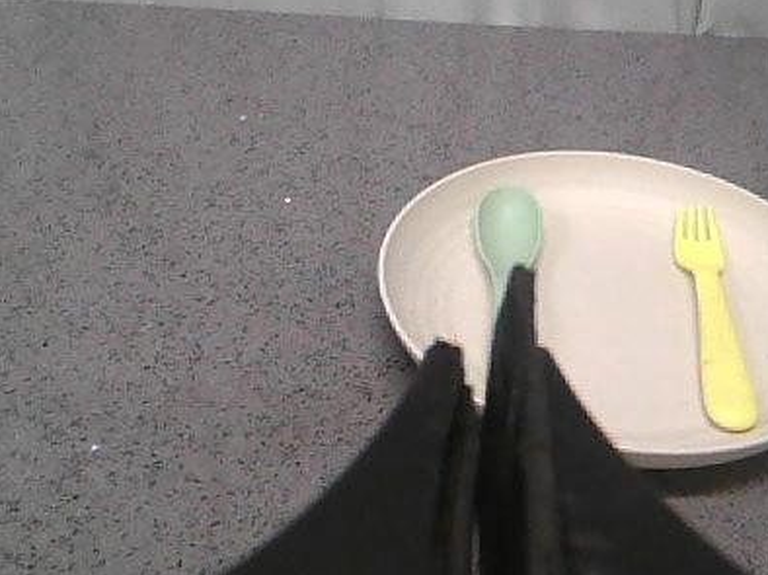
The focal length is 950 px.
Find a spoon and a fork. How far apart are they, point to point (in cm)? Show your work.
Spoon: at (507, 215), depth ≈ 49.7 cm
Fork: at (728, 390), depth ≈ 41.5 cm
Offset in the image plane ≈ 12.0 cm
Depth offset = 49.7 − 41.5 = 8.2 cm
Straight-line distance = √(offset in the image plane² + depth offset²) = √(12.0² + 8.2²) = 14.5 cm
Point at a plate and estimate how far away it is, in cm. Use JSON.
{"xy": [616, 303], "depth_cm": 47.6}
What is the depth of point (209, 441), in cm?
38.3
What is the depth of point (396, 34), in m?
0.746
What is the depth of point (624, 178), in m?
0.540
